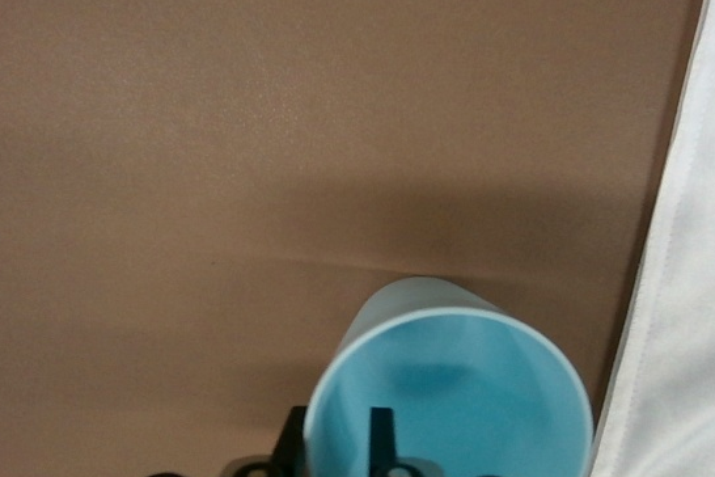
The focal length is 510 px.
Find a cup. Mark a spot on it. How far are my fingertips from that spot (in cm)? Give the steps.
Where the fingertips would meet: at (340, 457), depth ≈ 16.4 cm
Cup: at (489, 400), depth ≈ 19.1 cm
Ahead = object depth - fingertip depth = 19.1 - 16.4 = 2.7 cm
Right of the fingertips ≈ 5.4 cm
Down from the fingertips ≈ -1.1 cm
Straight-line distance = √(ahead² + right² + down²) = √(2.7² + 5.4² + (-1.1)²) = 6.1 cm
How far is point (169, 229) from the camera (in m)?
0.205
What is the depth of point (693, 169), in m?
0.203
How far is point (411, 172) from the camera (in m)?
0.202
